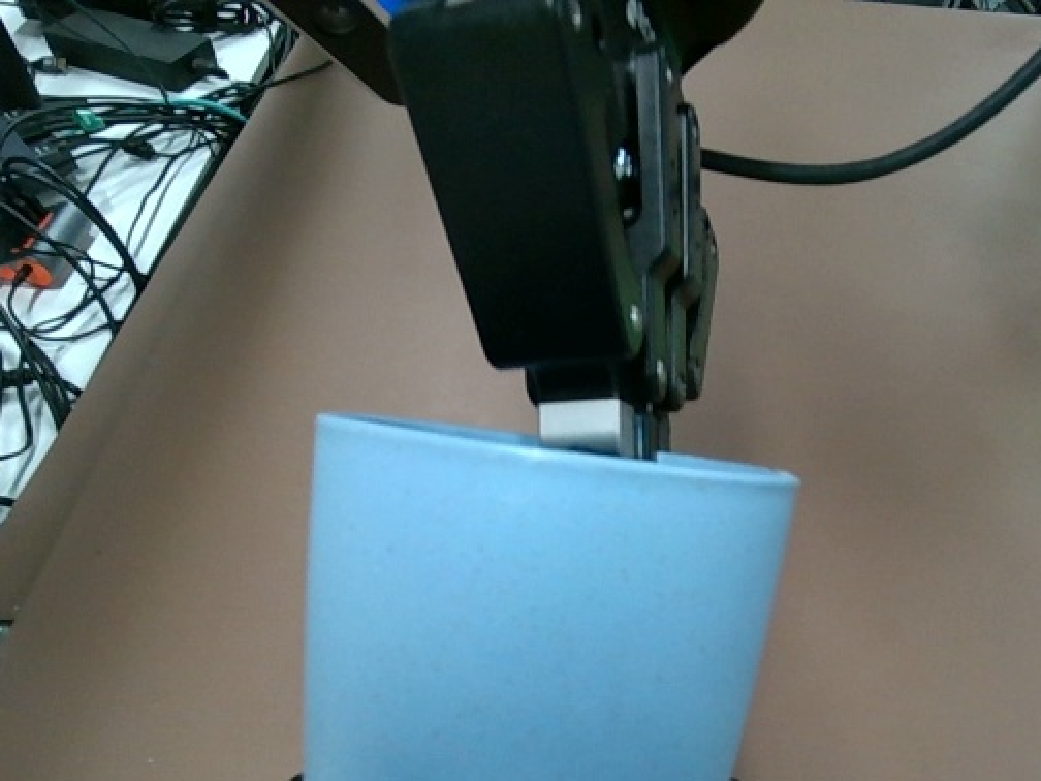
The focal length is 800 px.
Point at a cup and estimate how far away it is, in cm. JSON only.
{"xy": [535, 629], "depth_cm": 9.8}
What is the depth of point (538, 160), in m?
0.15
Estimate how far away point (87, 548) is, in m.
0.55
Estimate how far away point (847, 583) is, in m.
0.57
